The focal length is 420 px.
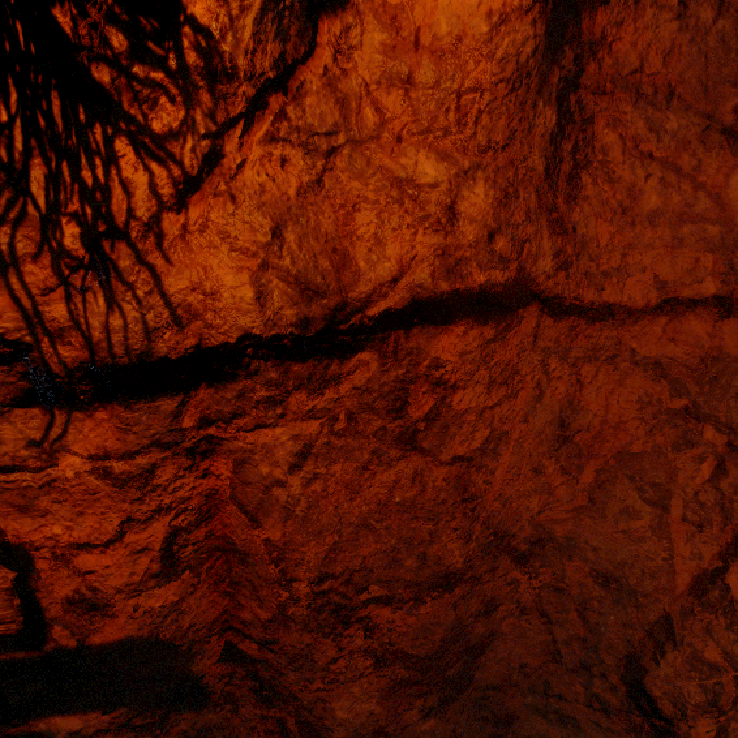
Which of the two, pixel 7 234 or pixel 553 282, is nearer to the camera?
pixel 7 234

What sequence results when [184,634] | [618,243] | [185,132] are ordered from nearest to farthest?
[185,132]
[184,634]
[618,243]

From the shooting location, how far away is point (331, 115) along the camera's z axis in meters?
1.46

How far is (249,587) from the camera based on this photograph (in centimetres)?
167

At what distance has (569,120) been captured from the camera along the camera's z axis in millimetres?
1678

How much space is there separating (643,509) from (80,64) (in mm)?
2673

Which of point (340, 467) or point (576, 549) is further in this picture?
point (576, 549)

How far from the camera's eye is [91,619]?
60.2 inches

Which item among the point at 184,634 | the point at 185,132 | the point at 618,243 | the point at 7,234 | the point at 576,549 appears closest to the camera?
the point at 185,132

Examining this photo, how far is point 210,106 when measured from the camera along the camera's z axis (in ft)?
4.13

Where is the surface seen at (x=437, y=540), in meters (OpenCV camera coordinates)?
(0.27, 0.68, 1.65)

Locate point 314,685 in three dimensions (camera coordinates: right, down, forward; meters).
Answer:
(-0.22, 1.29, 1.70)

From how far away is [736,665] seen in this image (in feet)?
6.01

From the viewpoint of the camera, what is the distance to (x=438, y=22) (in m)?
1.37

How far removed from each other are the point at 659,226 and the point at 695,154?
0.35m

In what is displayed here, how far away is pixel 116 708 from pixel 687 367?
2.71m

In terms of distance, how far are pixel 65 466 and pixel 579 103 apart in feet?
7.80

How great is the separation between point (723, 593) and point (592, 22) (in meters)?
2.50

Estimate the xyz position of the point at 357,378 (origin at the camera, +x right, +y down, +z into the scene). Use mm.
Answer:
(-41, 37, 1584)

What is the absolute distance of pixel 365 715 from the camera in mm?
1718

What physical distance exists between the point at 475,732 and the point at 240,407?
1.83 meters

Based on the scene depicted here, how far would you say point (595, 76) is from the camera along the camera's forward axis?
1679mm

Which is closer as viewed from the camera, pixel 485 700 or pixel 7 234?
pixel 7 234
